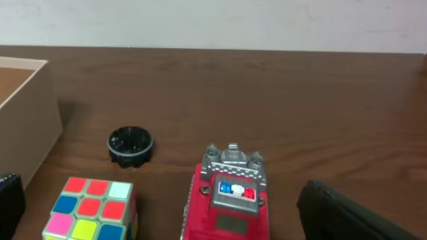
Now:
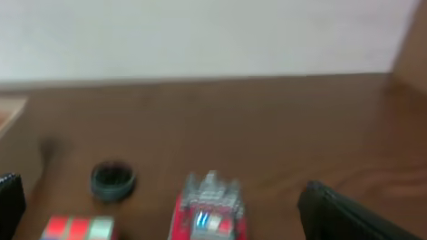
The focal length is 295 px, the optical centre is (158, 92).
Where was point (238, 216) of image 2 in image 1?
[261, 187]
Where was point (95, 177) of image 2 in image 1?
[113, 142]
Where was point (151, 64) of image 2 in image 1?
[173, 33]
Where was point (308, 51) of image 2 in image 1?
[340, 25]
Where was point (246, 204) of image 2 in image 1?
[268, 176]
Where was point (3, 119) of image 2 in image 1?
[23, 78]
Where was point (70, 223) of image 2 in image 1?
[87, 186]
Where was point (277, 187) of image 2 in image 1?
[299, 162]
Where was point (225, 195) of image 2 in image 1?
[247, 166]
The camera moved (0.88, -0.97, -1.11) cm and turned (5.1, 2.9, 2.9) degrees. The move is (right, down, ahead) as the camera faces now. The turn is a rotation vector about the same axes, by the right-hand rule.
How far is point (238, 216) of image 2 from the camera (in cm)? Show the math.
Match in image 1: (261, 187)
Lens distortion: small
Corrected for the turn = (261, 187) rotated by (-5.1, -2.9, -2.9) degrees = (253, 210)
Disparity in x = 253 - 238 = 15 px
Pixels from centre = 253 - 158 = 95 px
Depth = (focal length * move right - pixels from centre * move ahead) / disparity = (295 * 0.88 - 95 * (-1.11)) / 15 = (259.6 - (-105.45)) / 15 = 365.05 / 15 = 24.3 cm
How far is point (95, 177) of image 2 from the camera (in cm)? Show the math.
Match in image 1: (113, 142)
Lens distortion: small
Corrected for the turn = (113, 142) rotated by (-5.1, -2.9, -2.9) degrees = (100, 173)
Disparity in x = 100 - 95 = 5 px, too small to triangulate
Depth ≈ 34.4 cm
